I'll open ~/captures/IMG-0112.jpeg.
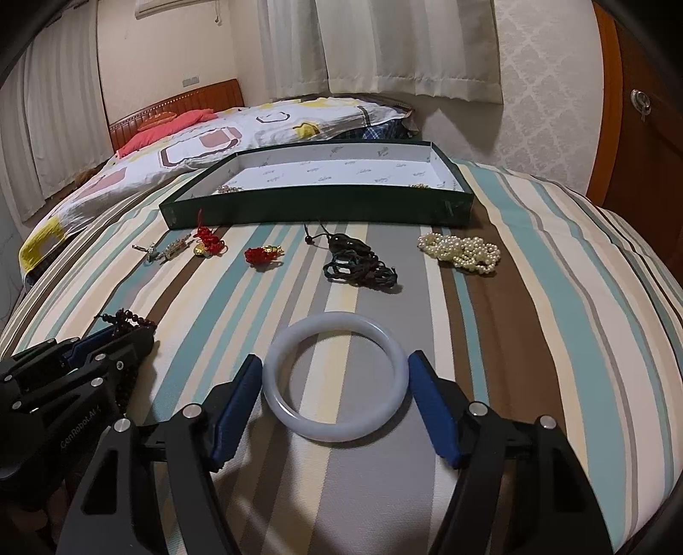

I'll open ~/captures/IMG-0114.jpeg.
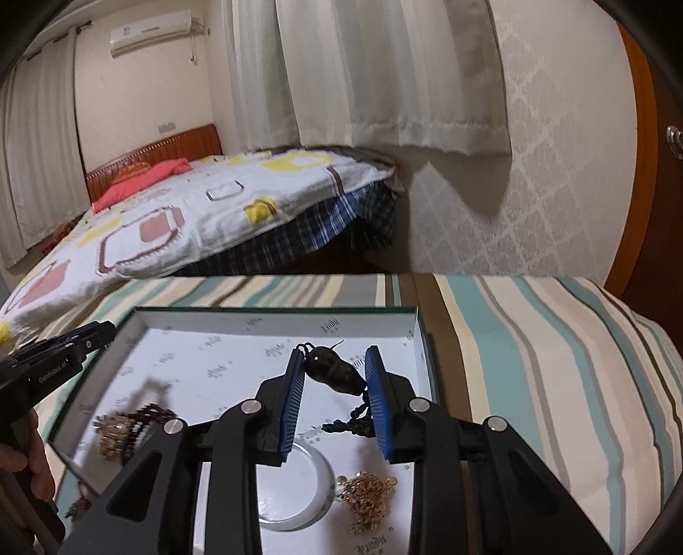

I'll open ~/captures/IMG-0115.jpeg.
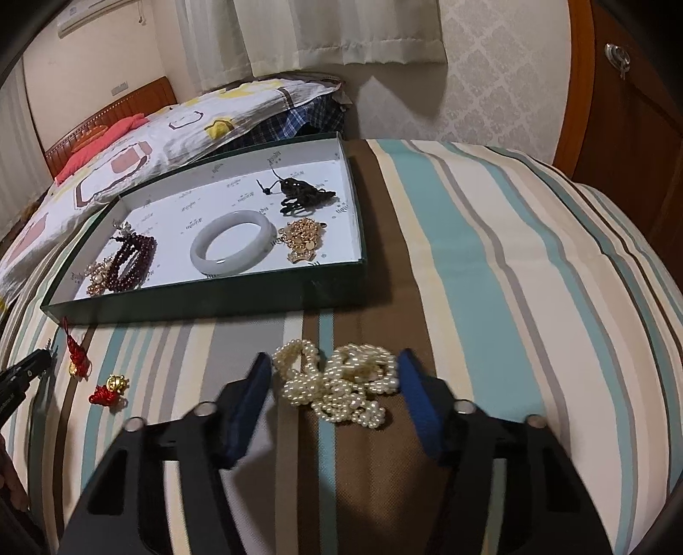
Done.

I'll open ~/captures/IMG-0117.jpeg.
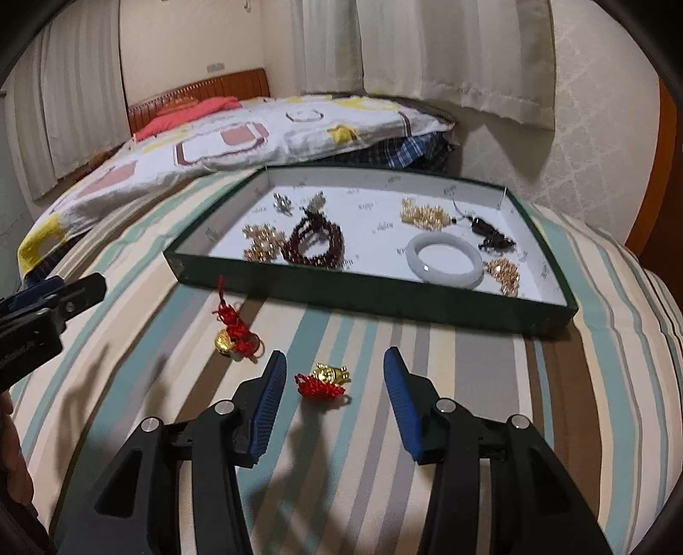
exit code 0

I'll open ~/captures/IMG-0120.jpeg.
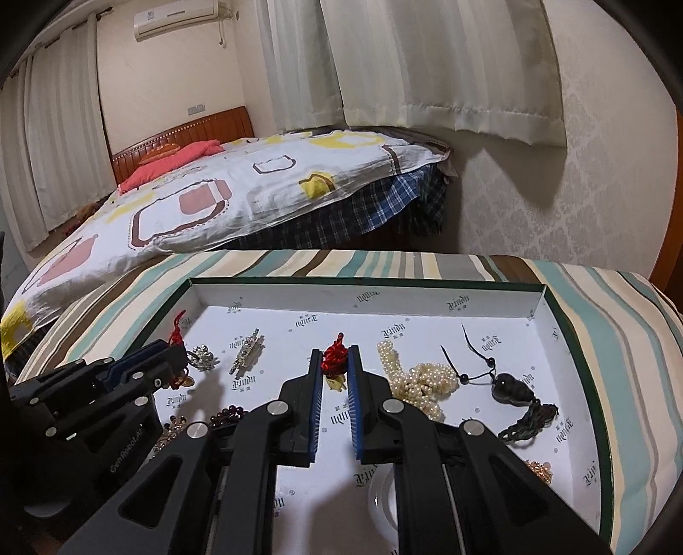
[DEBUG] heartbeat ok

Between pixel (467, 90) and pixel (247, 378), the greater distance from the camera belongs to pixel (467, 90).
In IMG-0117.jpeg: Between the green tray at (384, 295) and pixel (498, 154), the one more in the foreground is the green tray at (384, 295).
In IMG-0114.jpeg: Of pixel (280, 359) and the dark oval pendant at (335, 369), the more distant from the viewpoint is pixel (280, 359).
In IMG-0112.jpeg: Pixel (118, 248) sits 26.5cm from the camera.
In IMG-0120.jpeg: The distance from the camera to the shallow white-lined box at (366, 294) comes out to 20.5cm.
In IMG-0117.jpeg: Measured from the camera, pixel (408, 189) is 30.8cm away.
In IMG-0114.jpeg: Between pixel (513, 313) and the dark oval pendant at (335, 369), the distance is 24.2cm.
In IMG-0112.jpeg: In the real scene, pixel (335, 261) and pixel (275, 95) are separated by 178.5cm, point to point.
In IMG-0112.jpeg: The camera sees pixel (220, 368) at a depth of 13.4cm.
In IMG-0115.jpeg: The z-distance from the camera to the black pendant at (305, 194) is 21.4cm.
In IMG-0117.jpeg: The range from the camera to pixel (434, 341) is 16.0cm.
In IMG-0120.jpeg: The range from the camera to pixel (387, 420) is 7.1cm.
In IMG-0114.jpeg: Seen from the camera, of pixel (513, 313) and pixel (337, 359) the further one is pixel (513, 313).
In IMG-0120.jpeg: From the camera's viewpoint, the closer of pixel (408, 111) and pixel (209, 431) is pixel (209, 431).
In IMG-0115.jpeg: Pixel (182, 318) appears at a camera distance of 15.5cm.
